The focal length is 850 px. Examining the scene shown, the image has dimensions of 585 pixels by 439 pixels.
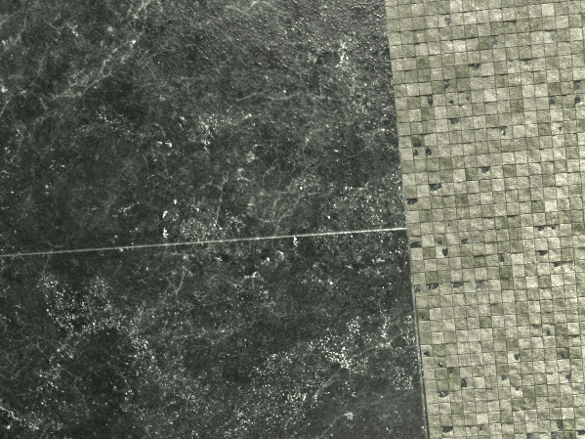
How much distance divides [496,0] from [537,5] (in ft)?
0.21

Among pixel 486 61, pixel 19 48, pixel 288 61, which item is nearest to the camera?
pixel 486 61

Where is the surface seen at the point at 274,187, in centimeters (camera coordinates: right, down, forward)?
(-3, -5, 145)

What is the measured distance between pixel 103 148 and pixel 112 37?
7.2 inches

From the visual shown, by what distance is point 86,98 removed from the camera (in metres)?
1.52

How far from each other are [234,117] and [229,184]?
110mm

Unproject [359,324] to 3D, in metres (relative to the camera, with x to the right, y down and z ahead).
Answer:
(0.11, 0.17, 1.44)

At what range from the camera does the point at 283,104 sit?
4.68 feet

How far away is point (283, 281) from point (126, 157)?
1.08 feet

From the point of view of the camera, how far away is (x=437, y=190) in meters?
1.37

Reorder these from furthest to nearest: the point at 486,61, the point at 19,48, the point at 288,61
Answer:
the point at 19,48, the point at 288,61, the point at 486,61

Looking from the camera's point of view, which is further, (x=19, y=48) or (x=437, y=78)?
(x=19, y=48)

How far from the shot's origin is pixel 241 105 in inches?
56.9

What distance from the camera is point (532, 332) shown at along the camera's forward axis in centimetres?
135

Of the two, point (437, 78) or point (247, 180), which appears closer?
point (437, 78)

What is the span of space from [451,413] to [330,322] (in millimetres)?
254

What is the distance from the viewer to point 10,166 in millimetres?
1574

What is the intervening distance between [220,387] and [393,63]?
63cm

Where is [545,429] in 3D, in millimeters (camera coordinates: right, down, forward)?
(413, 350, 1364)

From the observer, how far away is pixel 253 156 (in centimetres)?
145

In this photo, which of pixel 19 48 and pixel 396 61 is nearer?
pixel 396 61

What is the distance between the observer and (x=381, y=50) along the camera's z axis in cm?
137

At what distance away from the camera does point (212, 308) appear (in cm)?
151
